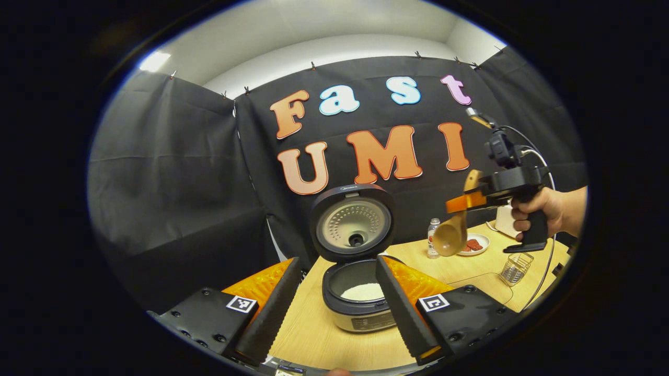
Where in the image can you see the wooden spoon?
(452, 235)

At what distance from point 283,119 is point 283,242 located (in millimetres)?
961

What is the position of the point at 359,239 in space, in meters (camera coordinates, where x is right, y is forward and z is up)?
(0.070, 0.454, -0.158)

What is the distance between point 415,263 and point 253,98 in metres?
1.573

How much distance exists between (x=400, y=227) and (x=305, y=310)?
0.681 m

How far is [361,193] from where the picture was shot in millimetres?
383

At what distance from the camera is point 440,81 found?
0.628m

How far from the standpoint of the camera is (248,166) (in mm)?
1030

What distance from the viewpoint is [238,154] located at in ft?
3.198

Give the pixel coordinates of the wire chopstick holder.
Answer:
[516, 267]

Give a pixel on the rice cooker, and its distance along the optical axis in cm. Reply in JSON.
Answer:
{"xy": [360, 308], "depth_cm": 25.7}

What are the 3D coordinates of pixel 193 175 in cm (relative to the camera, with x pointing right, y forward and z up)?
(-70.4, 61.0, 8.6)

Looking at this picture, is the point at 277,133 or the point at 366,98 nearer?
the point at 366,98

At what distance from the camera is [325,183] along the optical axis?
0.942m

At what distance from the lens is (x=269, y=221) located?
110.0 centimetres

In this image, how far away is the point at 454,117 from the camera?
0.658m

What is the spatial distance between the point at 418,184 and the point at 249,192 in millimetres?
1023

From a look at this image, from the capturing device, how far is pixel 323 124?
0.885 metres

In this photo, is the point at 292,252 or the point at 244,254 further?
the point at 292,252

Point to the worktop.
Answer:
(324, 334)
